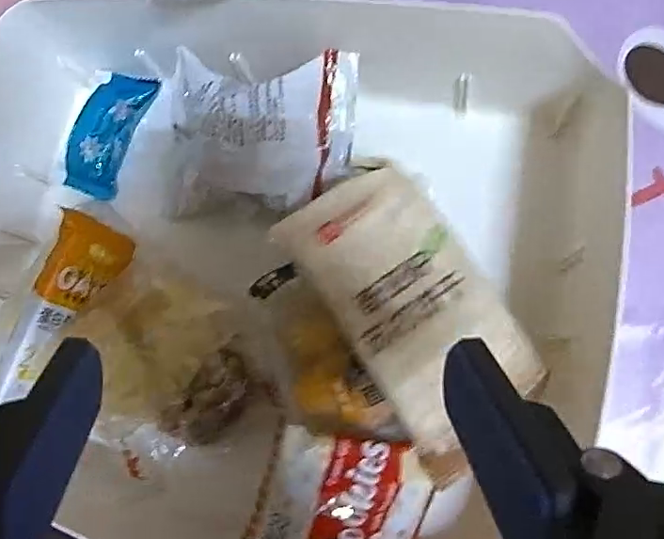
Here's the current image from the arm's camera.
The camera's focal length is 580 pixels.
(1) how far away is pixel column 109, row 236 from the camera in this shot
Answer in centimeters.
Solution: It's roughly 26.5cm from the lens.
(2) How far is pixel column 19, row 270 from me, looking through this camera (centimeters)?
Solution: The camera is 31.2cm from pixel column 19, row 270.
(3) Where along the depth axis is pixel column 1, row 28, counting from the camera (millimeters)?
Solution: It's roughly 255mm from the lens.
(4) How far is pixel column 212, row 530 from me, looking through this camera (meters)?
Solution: I'd estimate 0.244m.
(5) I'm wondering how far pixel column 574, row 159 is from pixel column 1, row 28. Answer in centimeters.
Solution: They're about 30.6cm apart.
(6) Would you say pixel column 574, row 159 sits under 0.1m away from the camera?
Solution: No
